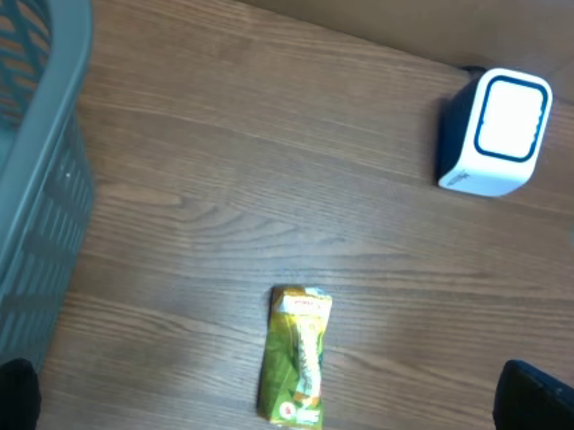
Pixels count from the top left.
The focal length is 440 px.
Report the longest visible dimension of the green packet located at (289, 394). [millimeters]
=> 131 millimeters
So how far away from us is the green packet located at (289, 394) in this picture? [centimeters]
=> 41.5 centimeters
